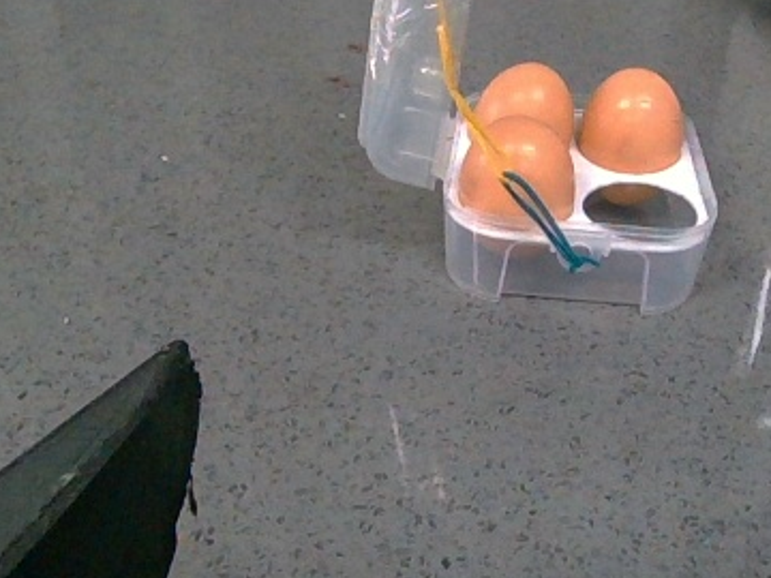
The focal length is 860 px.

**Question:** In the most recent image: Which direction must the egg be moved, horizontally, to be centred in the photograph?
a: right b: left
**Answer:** b: left

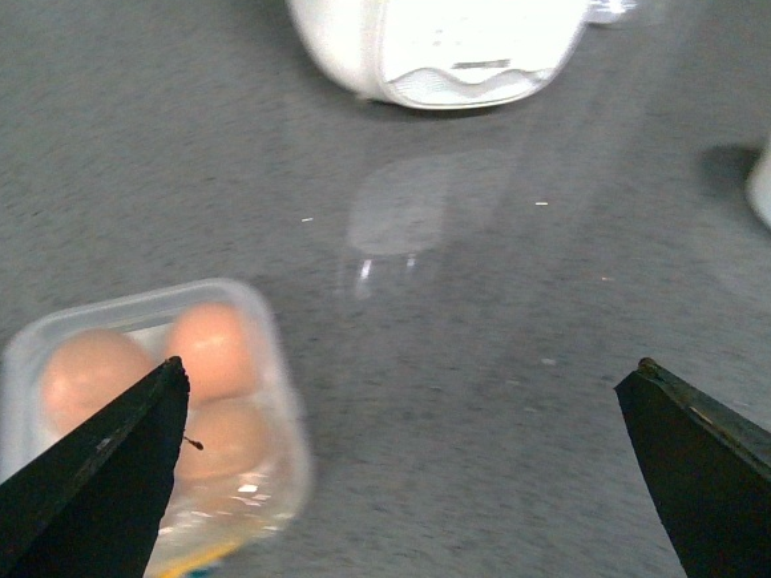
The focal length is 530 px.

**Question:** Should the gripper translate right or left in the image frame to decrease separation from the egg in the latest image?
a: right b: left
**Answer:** b: left

